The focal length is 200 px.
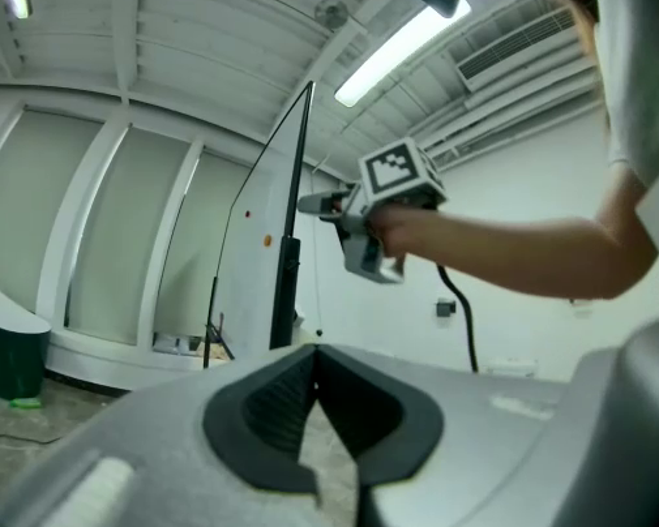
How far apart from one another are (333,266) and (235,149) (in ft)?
5.27

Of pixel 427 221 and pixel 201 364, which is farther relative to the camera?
pixel 201 364

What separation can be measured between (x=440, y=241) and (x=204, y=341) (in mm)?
1735

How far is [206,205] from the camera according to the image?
1.51 meters

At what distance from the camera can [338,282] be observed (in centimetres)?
213.6

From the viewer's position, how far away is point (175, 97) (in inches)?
42.80

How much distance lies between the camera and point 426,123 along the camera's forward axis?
147.2 centimetres

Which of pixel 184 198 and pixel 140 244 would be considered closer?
pixel 140 244

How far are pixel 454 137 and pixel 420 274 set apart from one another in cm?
125.5

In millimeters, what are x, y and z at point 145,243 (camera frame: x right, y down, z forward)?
(-1452, -141, 1166)

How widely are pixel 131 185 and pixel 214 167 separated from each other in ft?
2.61

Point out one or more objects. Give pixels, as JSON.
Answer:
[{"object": "board", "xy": [290, 198]}]

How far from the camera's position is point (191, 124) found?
4.447 feet

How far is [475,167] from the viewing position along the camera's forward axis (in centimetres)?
149.9

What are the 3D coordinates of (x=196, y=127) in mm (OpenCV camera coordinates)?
(-1262, -1325, 1386)

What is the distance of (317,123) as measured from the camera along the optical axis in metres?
1.64

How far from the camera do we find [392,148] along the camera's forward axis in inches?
7.17

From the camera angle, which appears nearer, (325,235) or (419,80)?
(419,80)
